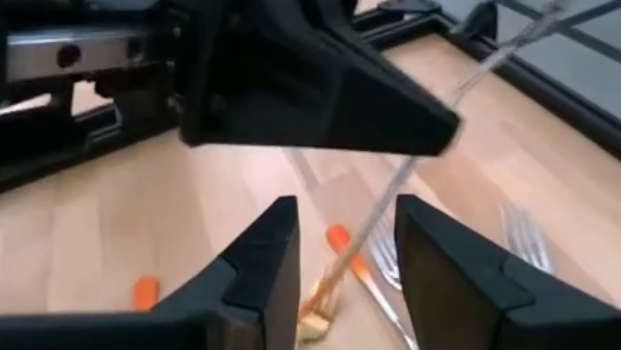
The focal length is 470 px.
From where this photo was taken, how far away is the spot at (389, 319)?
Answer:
roughly 33 cm
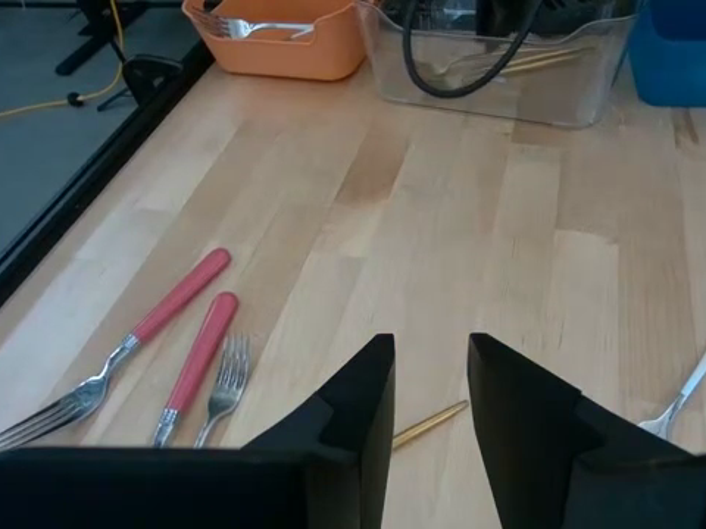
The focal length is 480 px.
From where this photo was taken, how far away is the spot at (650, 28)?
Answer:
roughly 39 cm
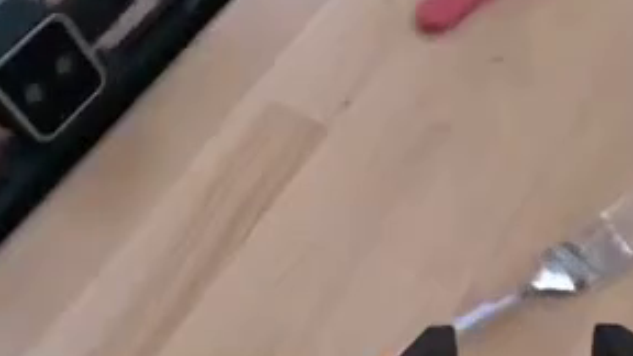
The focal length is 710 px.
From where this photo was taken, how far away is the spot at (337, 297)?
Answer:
roughly 29 cm
